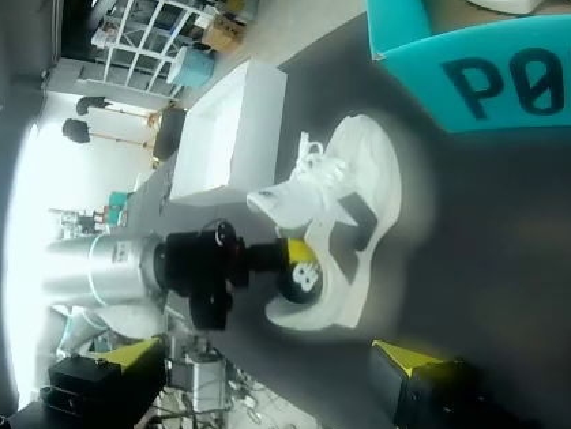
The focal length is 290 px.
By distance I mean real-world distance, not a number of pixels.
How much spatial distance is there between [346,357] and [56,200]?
4.663 m

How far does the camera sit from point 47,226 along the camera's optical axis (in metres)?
1.286

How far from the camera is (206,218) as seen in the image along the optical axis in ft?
2.657

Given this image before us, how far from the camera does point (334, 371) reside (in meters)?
0.371

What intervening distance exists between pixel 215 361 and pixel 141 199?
1.285 meters

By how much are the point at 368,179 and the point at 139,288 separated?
29.5cm

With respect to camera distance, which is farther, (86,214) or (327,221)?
(86,214)

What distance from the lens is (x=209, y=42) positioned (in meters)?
2.788

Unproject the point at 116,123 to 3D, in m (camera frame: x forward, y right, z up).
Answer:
(4.011, -2.755, 1.578)

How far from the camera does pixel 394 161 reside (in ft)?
1.129

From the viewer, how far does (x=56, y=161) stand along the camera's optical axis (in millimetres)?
3383

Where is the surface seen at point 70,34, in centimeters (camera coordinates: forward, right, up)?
(307.9, -349.1, 315.1)

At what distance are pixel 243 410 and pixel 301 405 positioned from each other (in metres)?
1.803

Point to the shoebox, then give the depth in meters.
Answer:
(413, 63), 0.199 meters

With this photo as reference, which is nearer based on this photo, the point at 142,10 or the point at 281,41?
the point at 281,41

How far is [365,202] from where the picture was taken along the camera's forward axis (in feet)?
1.090

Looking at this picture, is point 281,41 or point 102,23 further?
point 102,23

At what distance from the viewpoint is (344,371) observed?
1.175 feet
